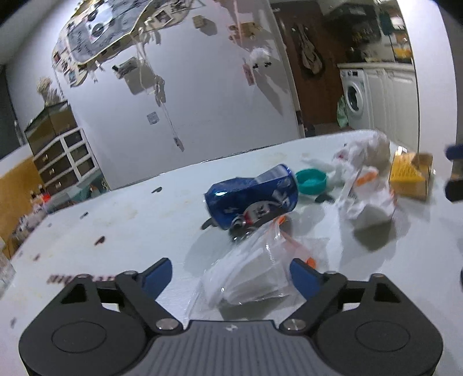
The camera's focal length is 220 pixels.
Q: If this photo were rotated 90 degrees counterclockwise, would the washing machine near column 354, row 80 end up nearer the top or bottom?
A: Top
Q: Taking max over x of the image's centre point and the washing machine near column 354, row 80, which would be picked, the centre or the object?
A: The object
